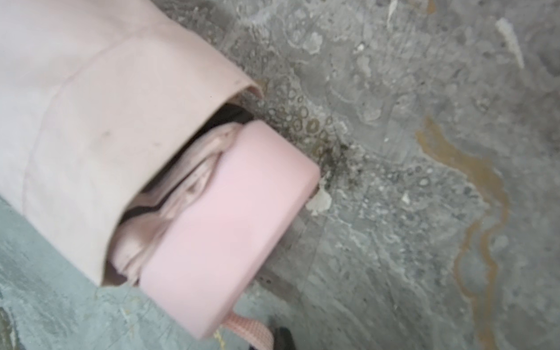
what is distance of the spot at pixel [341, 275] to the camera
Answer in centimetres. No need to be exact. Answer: 9 centimetres
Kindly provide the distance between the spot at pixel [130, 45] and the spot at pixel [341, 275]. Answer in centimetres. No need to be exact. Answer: 8 centimetres
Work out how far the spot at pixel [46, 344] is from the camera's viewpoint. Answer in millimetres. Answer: 120 millimetres
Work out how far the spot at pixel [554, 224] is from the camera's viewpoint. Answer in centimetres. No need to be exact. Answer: 8 centimetres
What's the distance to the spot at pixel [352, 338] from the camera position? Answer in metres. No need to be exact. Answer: 0.09 metres
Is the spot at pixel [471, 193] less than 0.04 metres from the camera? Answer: no
